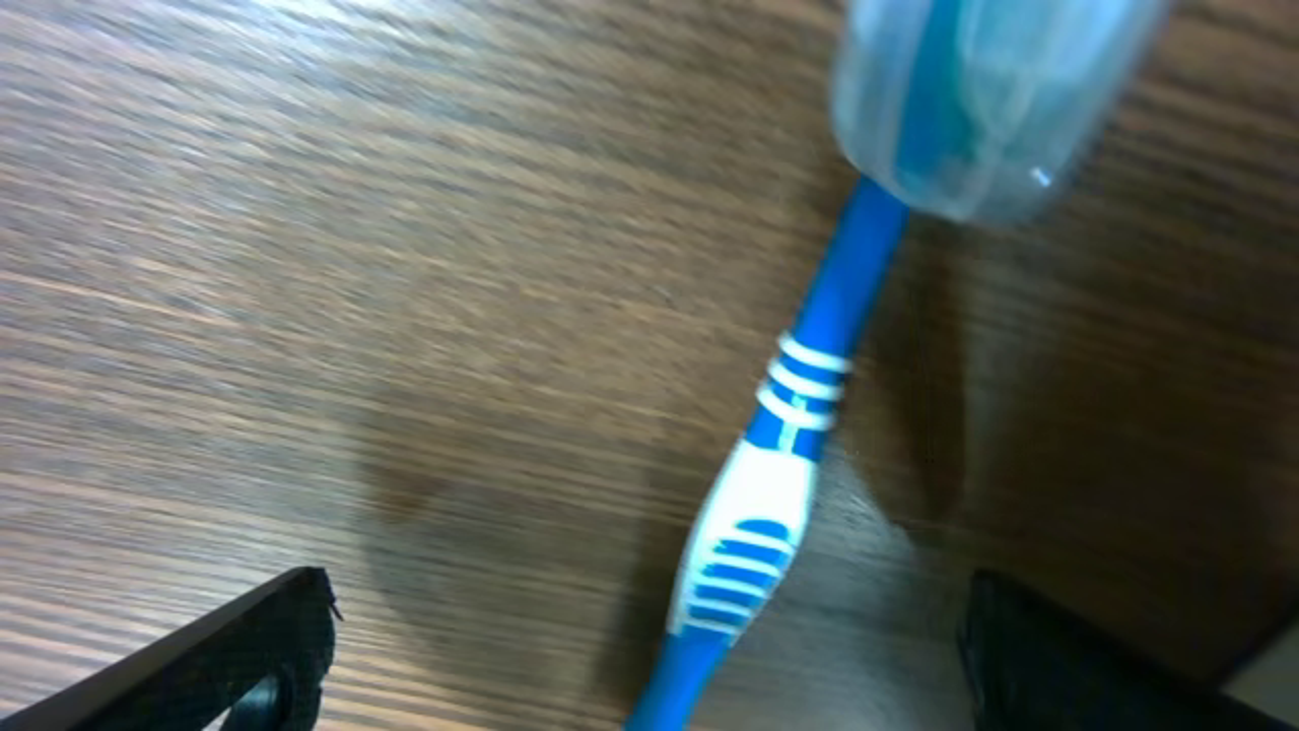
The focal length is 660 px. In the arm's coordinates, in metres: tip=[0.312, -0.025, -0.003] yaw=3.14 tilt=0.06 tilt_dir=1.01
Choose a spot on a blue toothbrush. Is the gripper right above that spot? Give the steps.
Blue toothbrush: at (745, 537)
Spot straight below the gripper: (645, 551)
Error right in the image: about 0.014 m
Error up in the image: about 0.016 m
Image right, in the arm's axes = (cos(yaw), sin(yaw)) = (cos(3.14), sin(3.14)) = (-1.000, 0.002)
Image up, in the arm's axes = (-sin(yaw), cos(yaw)) = (-0.002, -1.000)
Move = error right * image right + error up * image up = 0.014 * (-1.000, 0.002) + 0.016 * (-0.002, -1.000) = (-0.014, -0.016) m
Target = tip + move = (0.312, -0.025) + (-0.014, -0.016) = (0.298, -0.041) m
Length of the move = sqrt((-0.014)^2 + (-0.016)^2) = 0.021 m
Lined up (within 0.02 m)? 0.021 >= 0.02, so no
